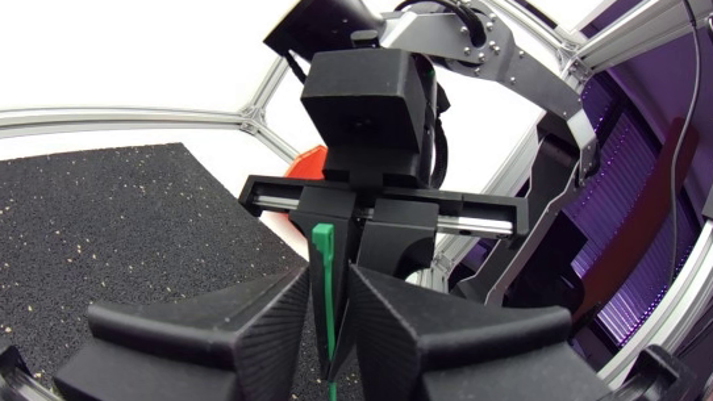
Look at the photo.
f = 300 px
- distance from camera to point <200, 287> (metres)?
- Point <200, 287> is at a depth of 0.314m.
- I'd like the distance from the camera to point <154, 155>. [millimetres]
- Point <154, 155> appears at a camera distance of 447mm.
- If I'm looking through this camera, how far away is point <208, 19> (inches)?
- Point <208, 19> has a depth from the camera of 20.1in.
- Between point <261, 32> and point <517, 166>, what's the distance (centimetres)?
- distance from point <261, 32> to point <517, 166> is roughly 77.6cm
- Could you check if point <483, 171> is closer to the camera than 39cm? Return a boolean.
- False
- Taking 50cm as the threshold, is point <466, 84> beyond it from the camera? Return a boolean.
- True
